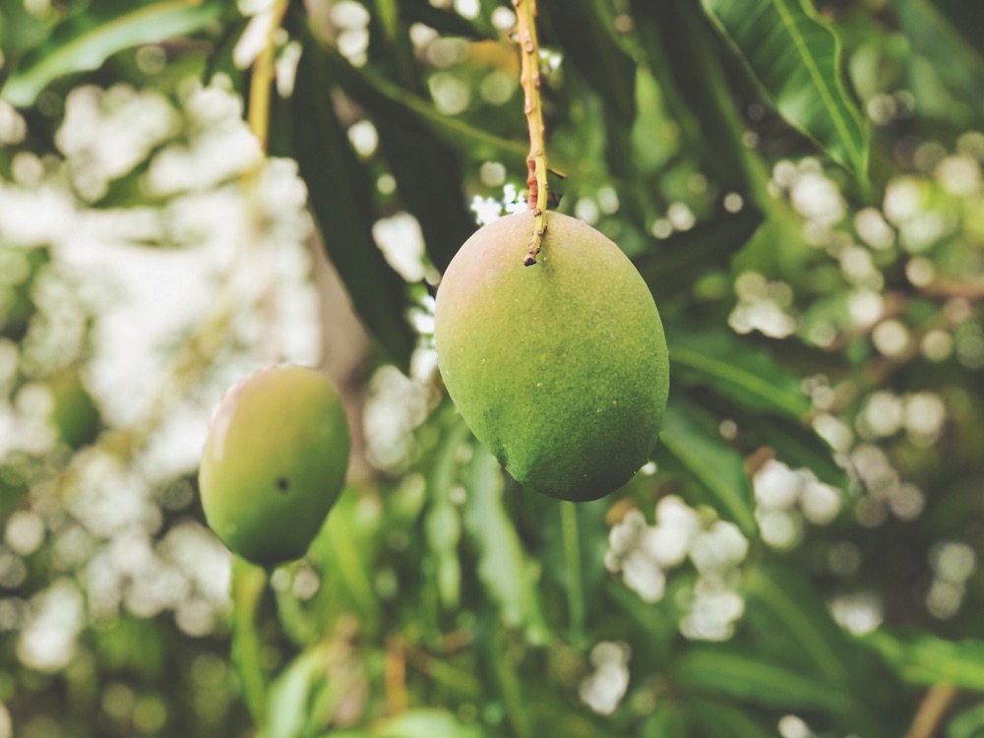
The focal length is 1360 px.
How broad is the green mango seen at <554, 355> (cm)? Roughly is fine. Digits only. 8
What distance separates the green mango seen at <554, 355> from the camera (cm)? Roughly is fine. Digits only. 46
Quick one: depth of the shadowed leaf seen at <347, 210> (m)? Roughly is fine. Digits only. 0.69
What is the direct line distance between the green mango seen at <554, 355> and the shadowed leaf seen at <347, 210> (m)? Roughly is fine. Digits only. 0.26
